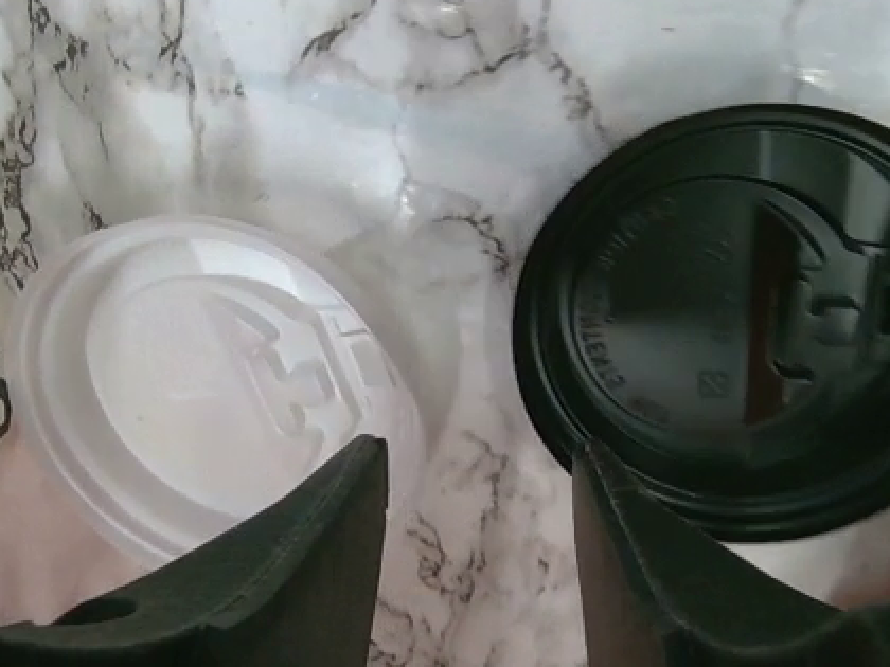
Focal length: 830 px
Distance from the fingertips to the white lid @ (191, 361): 8.1 centimeters.
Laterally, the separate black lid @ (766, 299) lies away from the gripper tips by 5.7 centimeters right.
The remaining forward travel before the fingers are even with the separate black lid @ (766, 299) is 3.4 centimeters.
